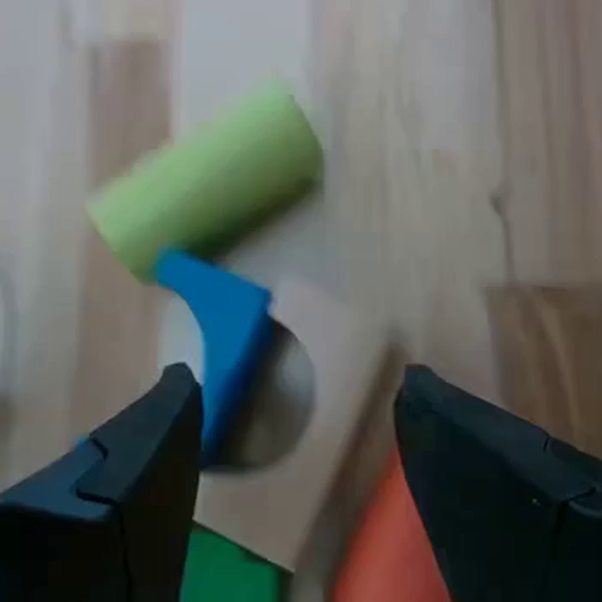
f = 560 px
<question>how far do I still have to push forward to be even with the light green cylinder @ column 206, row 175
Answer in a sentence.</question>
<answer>Along where the gripper points, the separation between its tips and the light green cylinder @ column 206, row 175 is 49 mm.</answer>
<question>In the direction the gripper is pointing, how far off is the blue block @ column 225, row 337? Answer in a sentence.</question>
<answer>The remaining forward travel before the fingers are even with the blue block @ column 225, row 337 is 25 mm.</answer>
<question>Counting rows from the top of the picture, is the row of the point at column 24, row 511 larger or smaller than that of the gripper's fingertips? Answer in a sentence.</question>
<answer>The row number is larger for the point at column 24, row 511.</answer>
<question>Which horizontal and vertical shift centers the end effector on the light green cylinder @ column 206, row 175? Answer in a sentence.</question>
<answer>Centering the claw on the light green cylinder @ column 206, row 175 means moving it 20 mm left and 36 mm up.</answer>
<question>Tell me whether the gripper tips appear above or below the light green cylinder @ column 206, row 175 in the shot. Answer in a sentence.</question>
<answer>In the shot, the gripper tips are below the light green cylinder @ column 206, row 175.</answer>
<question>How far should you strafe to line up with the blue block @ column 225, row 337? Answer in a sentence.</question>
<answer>To be in line with the blue block @ column 225, row 337, the fingertips should slide 15 mm left.</answer>
